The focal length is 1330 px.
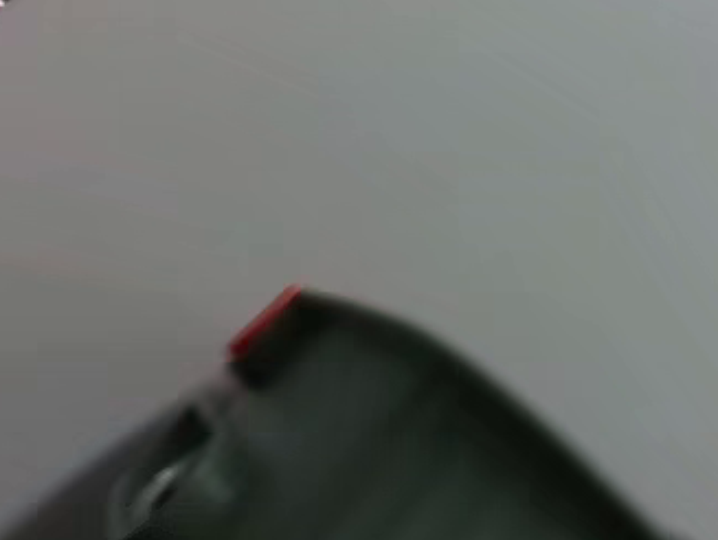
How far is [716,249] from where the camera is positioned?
478 mm

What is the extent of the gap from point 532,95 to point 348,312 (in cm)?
21.7

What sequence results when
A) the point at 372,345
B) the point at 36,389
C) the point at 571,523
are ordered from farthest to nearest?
the point at 36,389 → the point at 372,345 → the point at 571,523

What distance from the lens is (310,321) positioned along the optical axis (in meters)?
0.295

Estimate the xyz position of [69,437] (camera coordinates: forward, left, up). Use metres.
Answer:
(0.434, 0.092, -0.053)

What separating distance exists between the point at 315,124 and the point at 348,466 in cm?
23.2

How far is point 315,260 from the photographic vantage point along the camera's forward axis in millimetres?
448

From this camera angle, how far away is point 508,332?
1.519ft

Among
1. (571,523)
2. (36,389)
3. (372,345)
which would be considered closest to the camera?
(571,523)

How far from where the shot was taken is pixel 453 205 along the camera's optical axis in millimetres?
457

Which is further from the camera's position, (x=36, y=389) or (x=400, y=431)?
(x=36, y=389)

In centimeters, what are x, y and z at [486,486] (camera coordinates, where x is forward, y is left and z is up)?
(21.2, -2.0, -3.4)

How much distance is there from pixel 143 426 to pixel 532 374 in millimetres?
134

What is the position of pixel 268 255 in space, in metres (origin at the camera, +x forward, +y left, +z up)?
(0.445, 0.030, 0.005)

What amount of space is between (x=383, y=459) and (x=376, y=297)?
0.230 metres

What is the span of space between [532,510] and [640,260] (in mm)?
277

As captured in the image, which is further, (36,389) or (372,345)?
(36,389)

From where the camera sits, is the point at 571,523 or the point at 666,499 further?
the point at 666,499

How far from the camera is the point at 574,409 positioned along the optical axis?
18.48 inches

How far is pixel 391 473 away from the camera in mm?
221

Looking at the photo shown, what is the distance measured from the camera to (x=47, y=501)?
43.3cm

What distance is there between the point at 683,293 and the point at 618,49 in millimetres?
91

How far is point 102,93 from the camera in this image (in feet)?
1.421
